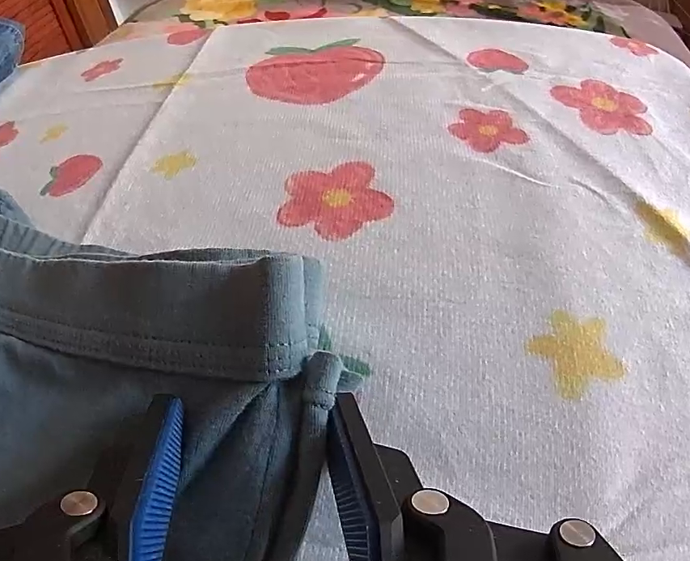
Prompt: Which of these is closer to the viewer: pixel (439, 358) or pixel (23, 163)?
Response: pixel (439, 358)

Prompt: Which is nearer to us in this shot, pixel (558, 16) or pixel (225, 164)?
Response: pixel (225, 164)

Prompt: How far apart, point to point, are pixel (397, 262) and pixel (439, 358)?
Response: 3.9 centimeters

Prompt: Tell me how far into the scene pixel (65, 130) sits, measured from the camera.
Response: 26.9 centimeters

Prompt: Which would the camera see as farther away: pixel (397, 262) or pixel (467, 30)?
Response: pixel (467, 30)

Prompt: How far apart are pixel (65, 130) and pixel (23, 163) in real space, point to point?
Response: 3.5 centimeters

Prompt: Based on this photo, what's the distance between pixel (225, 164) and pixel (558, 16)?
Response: 113.6 centimeters

